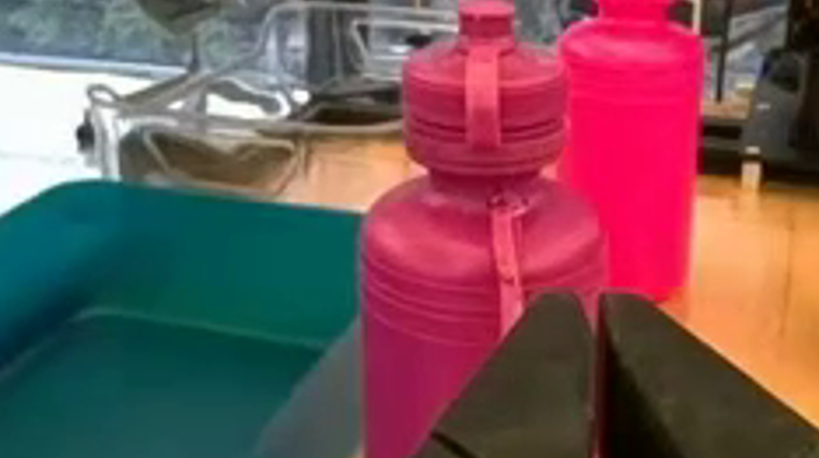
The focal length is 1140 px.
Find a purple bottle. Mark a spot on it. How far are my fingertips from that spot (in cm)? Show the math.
Where the fingertips would meet: at (574, 343), depth ≈ 11.0 cm
Purple bottle: at (484, 291), depth ≈ 30.6 cm
Forward = object depth - fingertip depth = 30.6 - 11.0 = 19.6 cm
Right of the fingertips ≈ -0.6 cm
Down from the fingertips ≈ 2.1 cm
Total distance = √(forward² + right² + down²) = √(19.6² + (-0.6)² + 2.1²) = 19.7 cm
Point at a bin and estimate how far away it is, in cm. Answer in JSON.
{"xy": [96, 375], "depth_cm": 50.0}
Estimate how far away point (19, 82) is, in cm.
401.8
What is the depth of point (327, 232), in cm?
50.7
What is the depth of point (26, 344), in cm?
51.3
